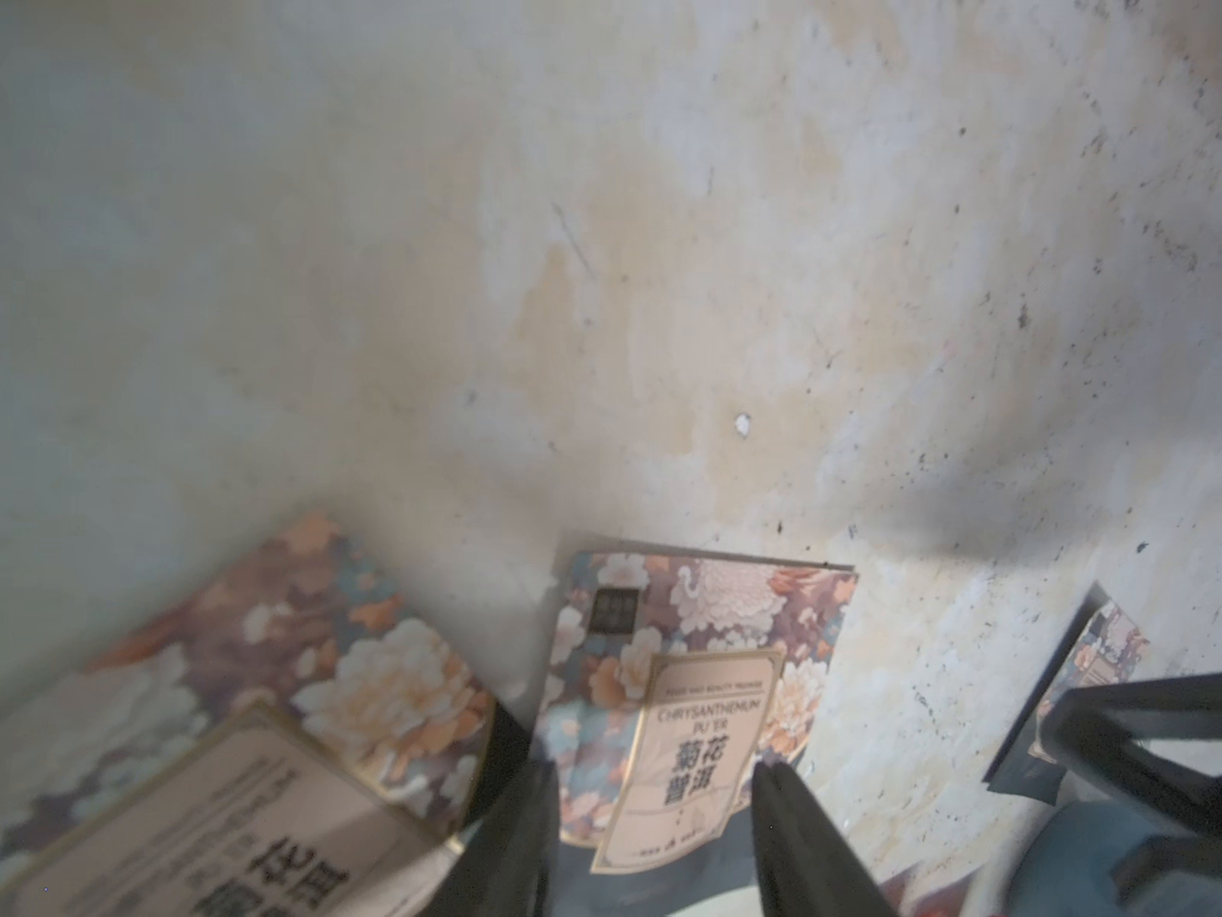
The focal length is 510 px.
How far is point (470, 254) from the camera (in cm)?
6.9
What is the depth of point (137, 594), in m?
0.063
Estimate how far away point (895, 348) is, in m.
0.113
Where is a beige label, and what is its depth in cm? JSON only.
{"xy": [708, 704], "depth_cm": 11.7}
